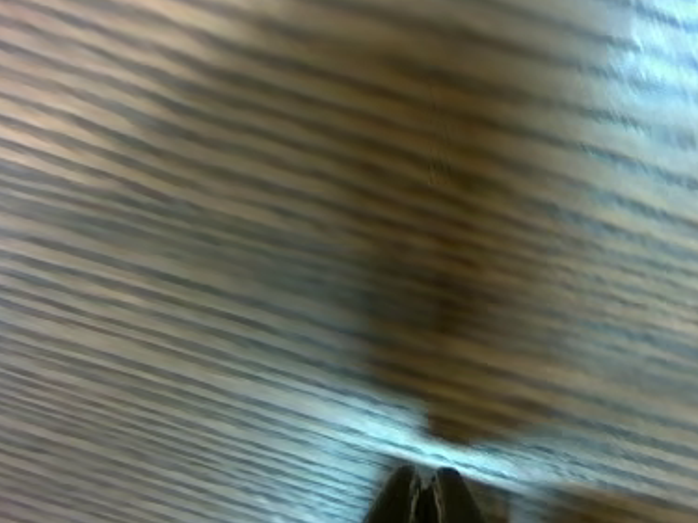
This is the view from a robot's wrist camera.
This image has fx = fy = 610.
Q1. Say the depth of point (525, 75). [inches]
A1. 3.5 inches, roughly.

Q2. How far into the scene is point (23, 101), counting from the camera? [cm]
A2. About 10.8 centimeters from the camera.

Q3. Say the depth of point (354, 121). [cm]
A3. 9.6 centimeters, roughly.

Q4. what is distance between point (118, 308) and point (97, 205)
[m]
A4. Around 0.019 meters, point to point.

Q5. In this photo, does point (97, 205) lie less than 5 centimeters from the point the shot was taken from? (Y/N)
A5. N.

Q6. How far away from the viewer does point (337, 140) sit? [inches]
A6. Point (337, 140) sits about 3.8 inches away.

